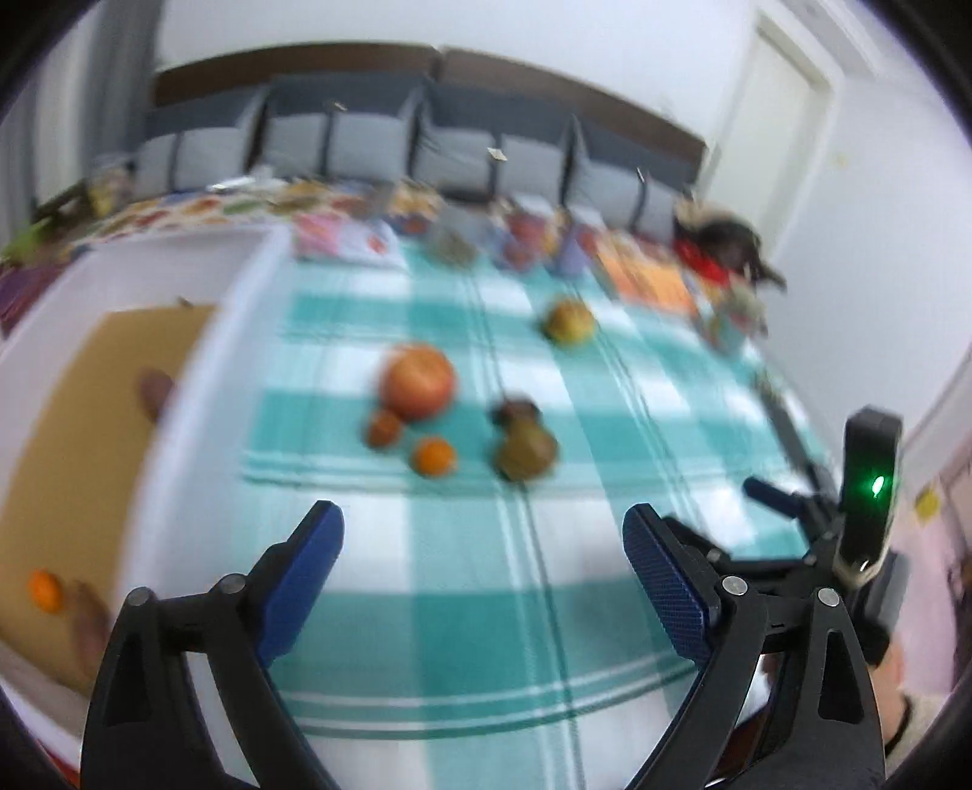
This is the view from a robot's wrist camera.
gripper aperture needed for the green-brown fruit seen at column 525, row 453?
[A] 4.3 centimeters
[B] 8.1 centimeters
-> A
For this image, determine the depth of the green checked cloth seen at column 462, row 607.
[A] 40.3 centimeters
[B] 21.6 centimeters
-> B
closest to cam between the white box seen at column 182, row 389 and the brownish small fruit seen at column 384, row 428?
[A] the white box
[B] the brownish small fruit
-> A
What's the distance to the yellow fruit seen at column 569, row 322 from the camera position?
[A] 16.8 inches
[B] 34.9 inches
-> A
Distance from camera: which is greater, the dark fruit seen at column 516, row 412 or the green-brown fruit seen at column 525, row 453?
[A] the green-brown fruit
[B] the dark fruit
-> B
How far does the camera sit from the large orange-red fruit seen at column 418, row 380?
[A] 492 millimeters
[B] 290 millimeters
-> B
